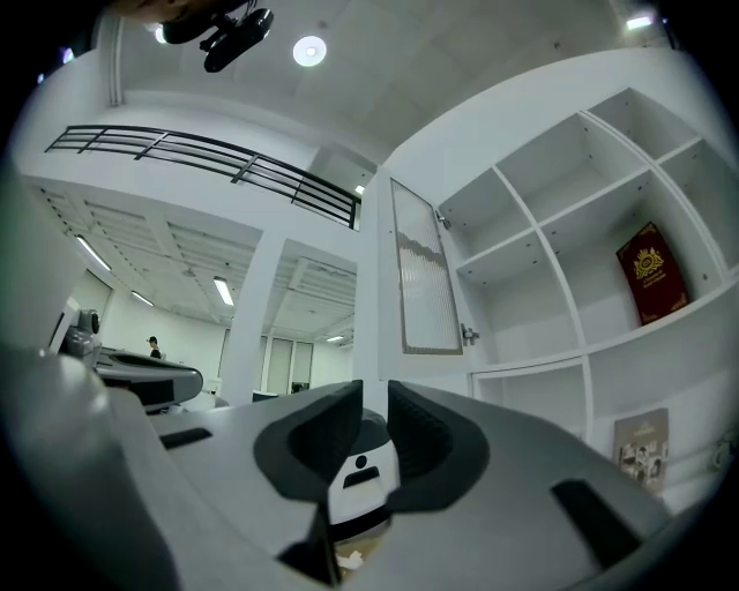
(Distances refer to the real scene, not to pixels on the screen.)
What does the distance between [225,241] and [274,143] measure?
6.887 ft

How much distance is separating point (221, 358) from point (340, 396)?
23.500 feet

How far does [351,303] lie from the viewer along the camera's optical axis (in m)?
3.360

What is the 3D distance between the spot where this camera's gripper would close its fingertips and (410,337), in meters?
0.239

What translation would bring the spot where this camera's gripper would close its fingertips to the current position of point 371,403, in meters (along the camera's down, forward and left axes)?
(0.710, 1.000, 0.000)

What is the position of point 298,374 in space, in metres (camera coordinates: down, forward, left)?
(2.997, 5.918, 2.761)

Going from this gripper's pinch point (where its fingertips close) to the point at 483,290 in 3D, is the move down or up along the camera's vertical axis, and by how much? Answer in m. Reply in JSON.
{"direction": "up", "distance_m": 0.071}

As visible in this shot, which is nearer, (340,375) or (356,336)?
(356,336)

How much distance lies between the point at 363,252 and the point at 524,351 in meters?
1.646

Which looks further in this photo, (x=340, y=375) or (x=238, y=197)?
(x=340, y=375)

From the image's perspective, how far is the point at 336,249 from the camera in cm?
179.9

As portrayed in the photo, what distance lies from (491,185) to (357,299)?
1.391m

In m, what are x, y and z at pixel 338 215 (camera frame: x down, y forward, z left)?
(-1.085, 2.240, 0.456)

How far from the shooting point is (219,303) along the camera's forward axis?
345.3 cm

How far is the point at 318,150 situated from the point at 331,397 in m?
4.217

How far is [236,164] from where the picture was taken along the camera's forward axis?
1.560m

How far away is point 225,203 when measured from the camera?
121.8 centimetres

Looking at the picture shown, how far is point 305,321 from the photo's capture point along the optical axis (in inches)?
180.21

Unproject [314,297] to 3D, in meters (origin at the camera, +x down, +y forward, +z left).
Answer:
(0.046, 2.982, 1.014)

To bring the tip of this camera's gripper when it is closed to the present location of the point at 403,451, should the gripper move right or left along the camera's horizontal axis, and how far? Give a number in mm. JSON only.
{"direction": "right", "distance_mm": 26}

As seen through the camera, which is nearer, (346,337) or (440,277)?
(440,277)

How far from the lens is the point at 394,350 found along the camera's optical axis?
0.977 ft

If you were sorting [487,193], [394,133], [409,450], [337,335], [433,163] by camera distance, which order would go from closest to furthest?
1. [409,450]
2. [487,193]
3. [433,163]
4. [394,133]
5. [337,335]

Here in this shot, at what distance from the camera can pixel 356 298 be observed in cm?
171.1

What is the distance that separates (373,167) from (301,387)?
7.228 m

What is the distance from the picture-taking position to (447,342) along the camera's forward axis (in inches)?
15.38

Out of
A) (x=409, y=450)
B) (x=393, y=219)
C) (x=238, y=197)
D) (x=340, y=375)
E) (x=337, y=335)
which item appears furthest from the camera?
(x=340, y=375)
